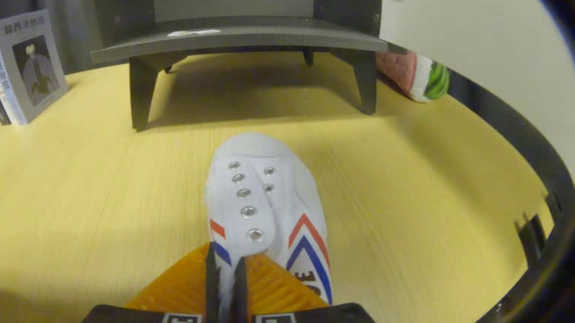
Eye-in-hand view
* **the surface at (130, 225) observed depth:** 0.171 m
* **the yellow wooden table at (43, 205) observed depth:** 0.158 m
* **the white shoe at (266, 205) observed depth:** 0.153 m
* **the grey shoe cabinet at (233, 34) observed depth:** 0.206 m
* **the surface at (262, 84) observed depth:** 0.403 m
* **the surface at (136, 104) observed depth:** 0.251 m
